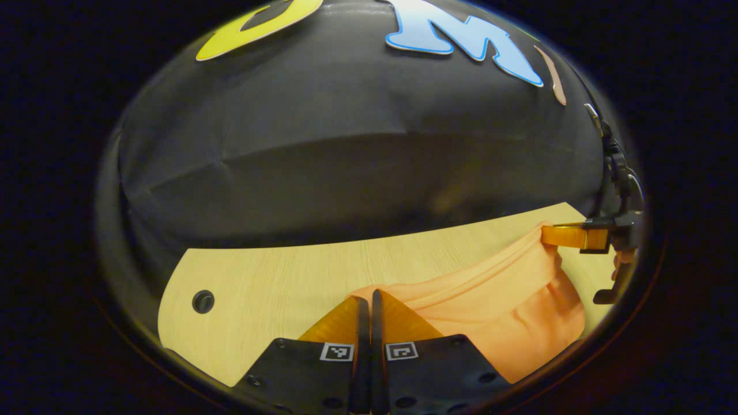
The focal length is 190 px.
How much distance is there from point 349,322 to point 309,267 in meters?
0.198

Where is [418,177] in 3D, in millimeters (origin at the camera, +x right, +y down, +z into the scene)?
(83, -65, 298)

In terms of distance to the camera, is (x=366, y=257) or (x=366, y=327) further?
(x=366, y=257)

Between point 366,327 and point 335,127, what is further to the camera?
point 335,127

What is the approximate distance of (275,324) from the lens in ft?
0.563

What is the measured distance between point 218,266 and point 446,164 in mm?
472

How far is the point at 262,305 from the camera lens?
0.641 ft

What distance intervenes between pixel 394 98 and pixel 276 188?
24.5 centimetres

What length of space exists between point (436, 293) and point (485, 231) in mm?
209

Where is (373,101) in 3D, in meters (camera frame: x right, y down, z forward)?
(0.008, -0.182, 0.227)

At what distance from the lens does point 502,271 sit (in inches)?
8.36

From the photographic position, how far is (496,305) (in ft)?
0.556

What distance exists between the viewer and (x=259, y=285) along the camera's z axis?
0.740 ft

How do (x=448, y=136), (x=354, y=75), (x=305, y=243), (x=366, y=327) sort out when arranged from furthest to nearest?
(x=305, y=243)
(x=448, y=136)
(x=354, y=75)
(x=366, y=327)

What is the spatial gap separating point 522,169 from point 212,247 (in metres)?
0.767

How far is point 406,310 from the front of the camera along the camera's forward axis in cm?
10.3

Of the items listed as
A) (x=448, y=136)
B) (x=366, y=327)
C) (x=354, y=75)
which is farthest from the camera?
(x=448, y=136)

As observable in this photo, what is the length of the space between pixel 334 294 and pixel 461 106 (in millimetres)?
392

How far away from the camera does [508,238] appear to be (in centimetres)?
29.3

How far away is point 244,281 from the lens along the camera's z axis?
8.99 inches

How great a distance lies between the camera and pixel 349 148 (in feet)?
0.847

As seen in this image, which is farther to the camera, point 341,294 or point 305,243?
point 305,243

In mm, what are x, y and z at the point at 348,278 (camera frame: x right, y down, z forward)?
(-29, 110, 248)
